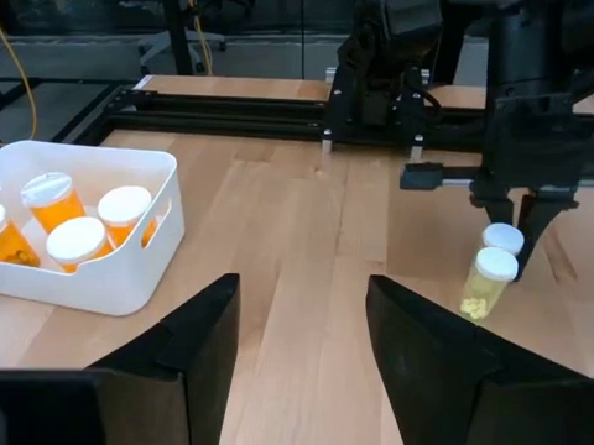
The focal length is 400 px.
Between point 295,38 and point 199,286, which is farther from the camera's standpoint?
point 295,38

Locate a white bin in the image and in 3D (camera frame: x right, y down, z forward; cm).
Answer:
(136, 267), at (-12.7, 3.6, 30.9)

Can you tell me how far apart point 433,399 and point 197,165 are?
454mm

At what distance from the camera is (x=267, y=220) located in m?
0.415

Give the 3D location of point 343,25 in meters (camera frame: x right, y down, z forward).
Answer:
(0.348, -1.504, 3.085)

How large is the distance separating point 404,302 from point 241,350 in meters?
0.246

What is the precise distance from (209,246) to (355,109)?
24.7 cm

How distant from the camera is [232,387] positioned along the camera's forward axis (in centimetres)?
28.8

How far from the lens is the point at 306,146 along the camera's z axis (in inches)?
20.19

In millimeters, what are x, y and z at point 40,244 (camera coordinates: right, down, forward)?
(-261, 22, 386)

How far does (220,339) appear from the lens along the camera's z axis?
80 millimetres

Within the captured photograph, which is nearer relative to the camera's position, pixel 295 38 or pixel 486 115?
pixel 486 115

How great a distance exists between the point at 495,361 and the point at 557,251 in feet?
1.236

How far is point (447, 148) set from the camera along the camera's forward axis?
0.496 meters

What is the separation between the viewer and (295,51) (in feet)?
9.713

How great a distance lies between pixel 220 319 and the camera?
7.9 cm

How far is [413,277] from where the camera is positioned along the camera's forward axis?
36.0 cm

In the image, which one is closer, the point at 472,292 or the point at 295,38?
the point at 472,292
